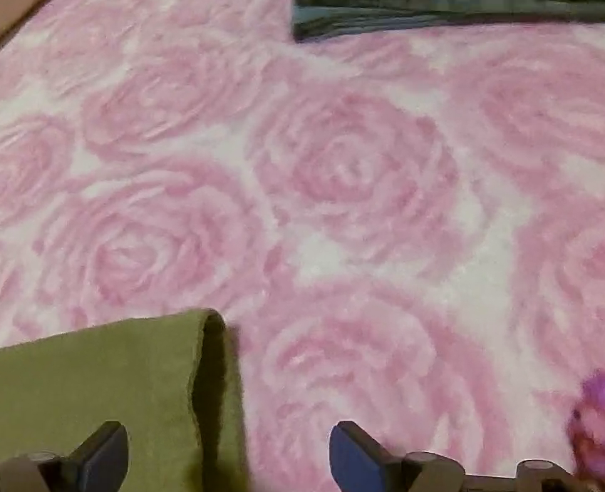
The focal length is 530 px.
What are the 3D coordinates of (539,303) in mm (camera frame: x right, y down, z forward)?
(97, 21, 201)

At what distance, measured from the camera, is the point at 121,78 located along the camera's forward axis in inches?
14.35

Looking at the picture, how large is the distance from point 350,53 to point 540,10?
12.2 cm

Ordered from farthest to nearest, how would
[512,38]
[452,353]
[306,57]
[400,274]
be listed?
[306,57] → [512,38] → [400,274] → [452,353]

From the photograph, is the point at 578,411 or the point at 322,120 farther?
the point at 322,120

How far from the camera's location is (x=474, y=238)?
22.4cm

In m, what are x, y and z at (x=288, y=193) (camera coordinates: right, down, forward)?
(-0.006, -0.026, 0.263)

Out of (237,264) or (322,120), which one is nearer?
(237,264)

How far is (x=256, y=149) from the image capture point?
286 mm

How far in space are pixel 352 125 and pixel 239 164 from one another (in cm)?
6.3

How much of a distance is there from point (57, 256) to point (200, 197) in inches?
3.66

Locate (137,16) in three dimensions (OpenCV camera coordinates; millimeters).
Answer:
(-132, -199, 409)

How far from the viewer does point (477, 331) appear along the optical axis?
0.664ft

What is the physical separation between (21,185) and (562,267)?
335 millimetres

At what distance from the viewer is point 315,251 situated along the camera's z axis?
0.242m

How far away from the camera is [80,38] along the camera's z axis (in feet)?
1.385

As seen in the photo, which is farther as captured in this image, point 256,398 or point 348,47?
point 348,47

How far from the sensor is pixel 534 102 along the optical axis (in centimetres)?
25.4

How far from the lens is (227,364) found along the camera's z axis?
22.1 centimetres

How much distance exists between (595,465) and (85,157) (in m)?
0.329

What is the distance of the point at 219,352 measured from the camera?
0.727ft

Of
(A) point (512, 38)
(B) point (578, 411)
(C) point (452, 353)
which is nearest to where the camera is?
(B) point (578, 411)

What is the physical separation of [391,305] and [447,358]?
1.30 inches
